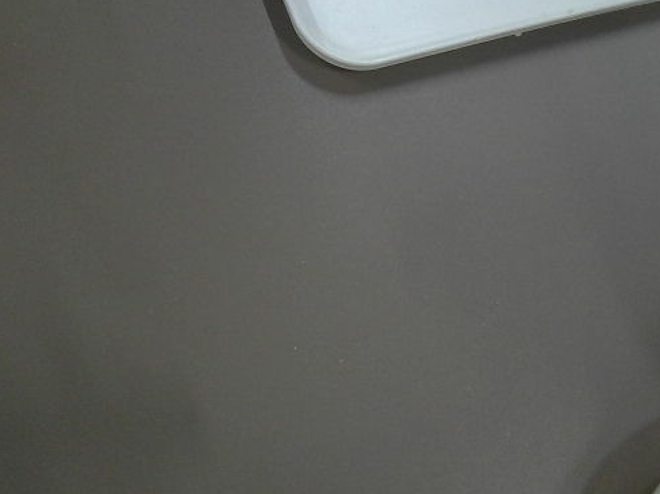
Question: Give me the depth of pixel (277, 76). Tell me briefly.
Answer: 312 mm, roughly.

Question: Give me the depth of pixel (271, 16). Tell me briefly.
Answer: 320 mm, roughly.

Question: Give me the depth of pixel (332, 101). Tell me briefly.
Answer: 315 mm, roughly.

Question: Give me the depth of pixel (486, 54). Tell me briefly.
Answer: 340 mm, roughly.

